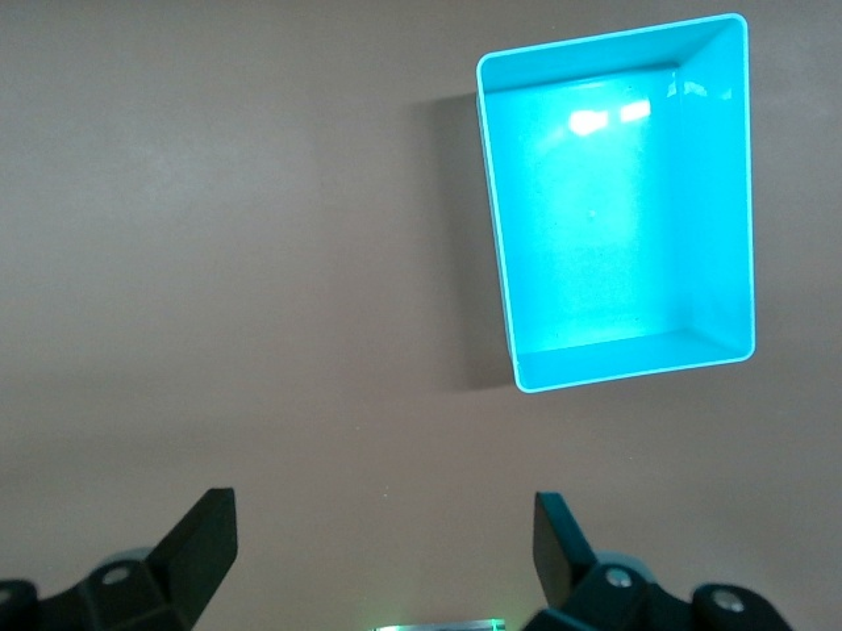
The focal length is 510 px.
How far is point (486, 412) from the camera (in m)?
0.621
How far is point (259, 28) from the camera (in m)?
0.533
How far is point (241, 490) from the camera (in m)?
0.642
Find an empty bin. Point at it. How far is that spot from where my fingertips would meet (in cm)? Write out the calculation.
Where the fingertips would meet: at (390, 502), depth ≈ 16.4 cm
Empty bin: at (717, 183), depth ≈ 51.5 cm
Forward = object depth − fingertip depth = 51.5 − 16.4 = 35.1 cm
Right of the fingertips ≈ 31.0 cm
Down from the fingertips ≈ -19.7 cm
Distance = √(forward² + right² + down²) = √(35.1² + 31.0² + (-19.7)²) = 50.8 cm
